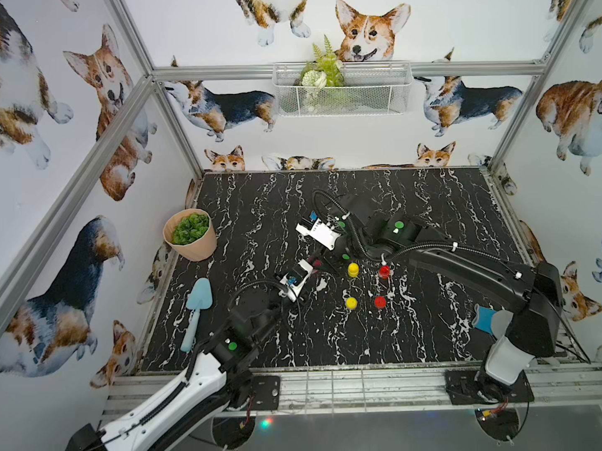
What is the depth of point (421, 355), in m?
0.810
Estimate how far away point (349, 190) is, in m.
1.183
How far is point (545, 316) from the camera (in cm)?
42.0
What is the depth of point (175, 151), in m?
1.128
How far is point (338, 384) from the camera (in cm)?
76.7
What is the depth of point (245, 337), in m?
0.590
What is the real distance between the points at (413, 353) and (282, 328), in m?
0.357
